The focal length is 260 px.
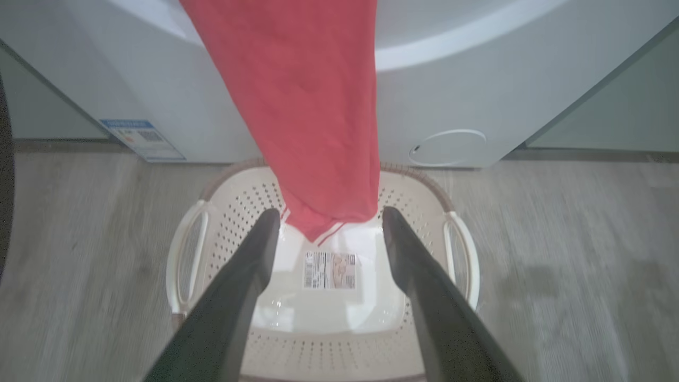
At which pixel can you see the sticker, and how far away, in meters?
[330, 269], 0.436 meters

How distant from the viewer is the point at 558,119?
1.235ft

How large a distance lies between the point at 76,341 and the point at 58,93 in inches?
14.60

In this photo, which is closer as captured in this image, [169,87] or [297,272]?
[169,87]

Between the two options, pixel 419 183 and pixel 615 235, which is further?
pixel 615 235

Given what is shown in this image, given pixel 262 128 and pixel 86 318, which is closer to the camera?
pixel 262 128

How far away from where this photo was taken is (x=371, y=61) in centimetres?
22.3

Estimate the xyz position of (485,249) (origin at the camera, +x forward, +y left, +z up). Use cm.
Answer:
(47.1, -26.6, -8.7)

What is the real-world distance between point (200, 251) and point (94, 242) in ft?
0.97

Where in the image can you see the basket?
(419, 177)

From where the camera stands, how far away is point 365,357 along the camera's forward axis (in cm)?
31.6

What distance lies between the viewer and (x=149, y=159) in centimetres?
45.3

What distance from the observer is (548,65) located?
0.27m

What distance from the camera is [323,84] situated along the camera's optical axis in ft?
0.77

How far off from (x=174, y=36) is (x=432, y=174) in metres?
0.46

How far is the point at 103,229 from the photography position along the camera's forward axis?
0.45m

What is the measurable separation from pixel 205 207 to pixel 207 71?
15.3 cm

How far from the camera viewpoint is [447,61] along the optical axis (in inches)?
10.29

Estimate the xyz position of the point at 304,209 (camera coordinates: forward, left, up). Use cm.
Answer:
(37.5, 5.1, -1.1)
